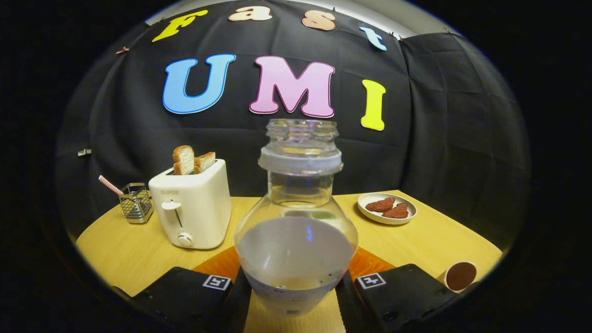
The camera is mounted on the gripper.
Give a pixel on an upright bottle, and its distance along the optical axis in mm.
(295, 225), 72 mm

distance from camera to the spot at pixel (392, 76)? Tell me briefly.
738 mm from the camera.

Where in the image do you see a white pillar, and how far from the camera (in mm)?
I can't answer that: there isn't a white pillar in the photo.

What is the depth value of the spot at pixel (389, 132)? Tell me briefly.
Close to 798 mm.

